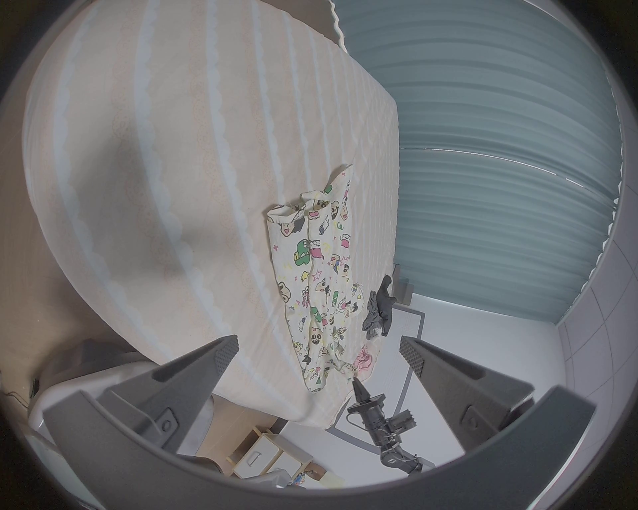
the spot at (369, 253) or the spot at (301, 169) farther away: The spot at (369, 253).
the spot at (275, 236) vs the spot at (323, 223) closest: The spot at (275, 236).
depth reading for the spot at (278, 305): 28 cm.
nearest to cam (the spot at (312, 297)|the spot at (449, 181)): The spot at (312, 297).
distance between the spot at (301, 169) and the spot at (369, 253): 56 cm.
